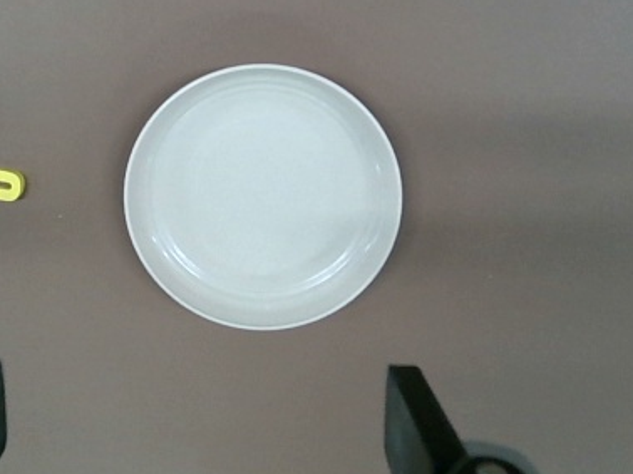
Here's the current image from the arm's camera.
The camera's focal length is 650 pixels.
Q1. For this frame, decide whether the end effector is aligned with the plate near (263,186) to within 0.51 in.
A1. No.

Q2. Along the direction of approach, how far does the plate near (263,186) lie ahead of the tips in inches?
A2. Approx. 12.5 in.

